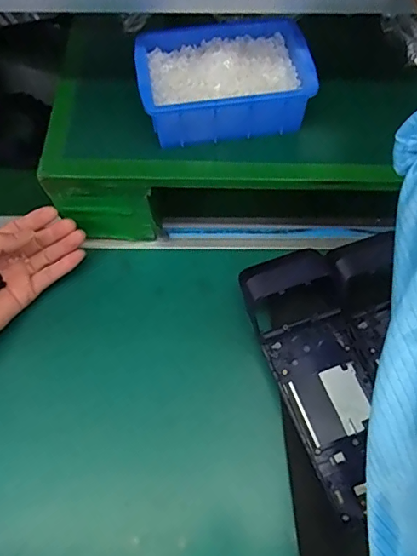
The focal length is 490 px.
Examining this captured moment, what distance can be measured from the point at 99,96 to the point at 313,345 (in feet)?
1.018

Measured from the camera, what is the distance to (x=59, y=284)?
490 mm

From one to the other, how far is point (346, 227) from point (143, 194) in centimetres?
21.8

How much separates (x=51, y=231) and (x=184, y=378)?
0.194 m

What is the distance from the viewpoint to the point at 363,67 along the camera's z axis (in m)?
0.491

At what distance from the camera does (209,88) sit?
0.409m

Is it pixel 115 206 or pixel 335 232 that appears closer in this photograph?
pixel 115 206

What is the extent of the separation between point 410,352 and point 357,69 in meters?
0.360

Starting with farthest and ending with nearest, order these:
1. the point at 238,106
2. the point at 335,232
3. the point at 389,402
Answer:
the point at 335,232, the point at 238,106, the point at 389,402

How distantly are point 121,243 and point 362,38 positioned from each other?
32.4 cm

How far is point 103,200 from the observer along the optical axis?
45.4cm

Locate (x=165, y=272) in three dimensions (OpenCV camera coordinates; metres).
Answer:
(-0.044, -0.006, 0.497)

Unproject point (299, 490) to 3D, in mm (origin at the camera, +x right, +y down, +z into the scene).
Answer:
(75, 174, 403)

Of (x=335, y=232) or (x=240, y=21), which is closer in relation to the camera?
(x=240, y=21)

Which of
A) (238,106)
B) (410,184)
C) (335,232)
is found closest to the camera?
(410,184)

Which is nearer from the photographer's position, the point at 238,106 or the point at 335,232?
the point at 238,106

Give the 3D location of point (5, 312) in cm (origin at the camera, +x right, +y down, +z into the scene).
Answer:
(-18.7, 3.1, 45.6)

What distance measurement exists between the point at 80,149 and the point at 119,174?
0.169 ft

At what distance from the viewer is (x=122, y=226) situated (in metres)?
0.488

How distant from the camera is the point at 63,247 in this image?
473mm

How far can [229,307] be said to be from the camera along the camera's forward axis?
496 millimetres

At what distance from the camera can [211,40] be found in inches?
16.90

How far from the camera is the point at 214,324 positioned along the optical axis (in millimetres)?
496
